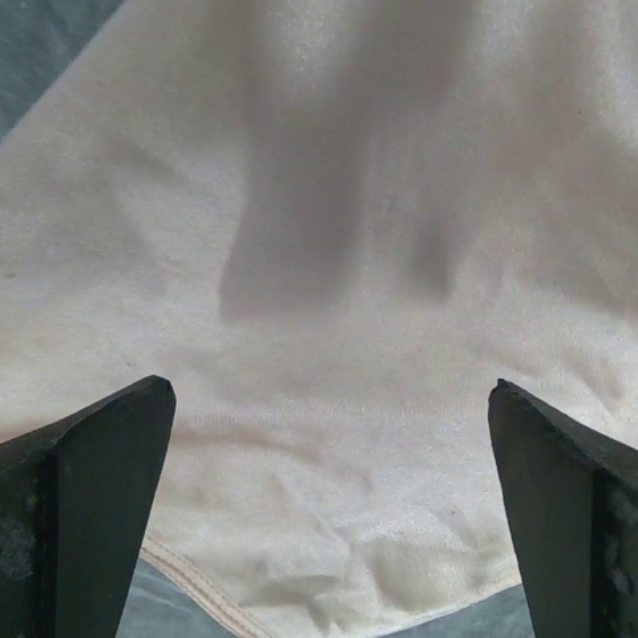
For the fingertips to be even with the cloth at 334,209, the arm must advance 4 centimetres.
